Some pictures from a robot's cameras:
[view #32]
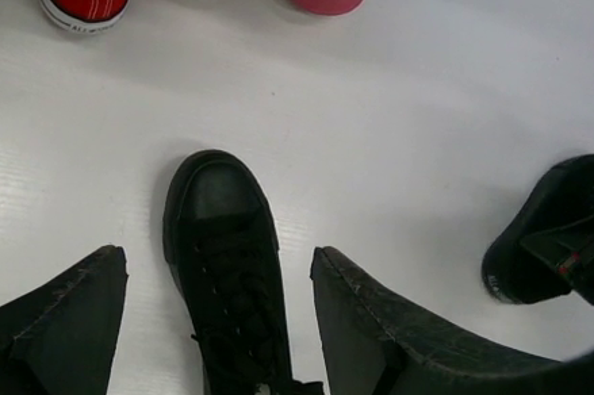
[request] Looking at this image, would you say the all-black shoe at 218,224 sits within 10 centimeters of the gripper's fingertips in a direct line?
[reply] No.
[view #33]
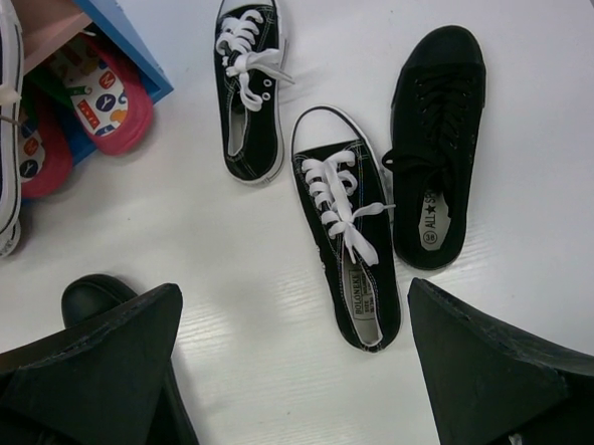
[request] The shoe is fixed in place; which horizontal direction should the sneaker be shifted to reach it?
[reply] right
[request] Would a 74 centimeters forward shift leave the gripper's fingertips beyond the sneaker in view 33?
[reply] Yes.
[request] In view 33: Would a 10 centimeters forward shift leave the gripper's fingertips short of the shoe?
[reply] Yes.
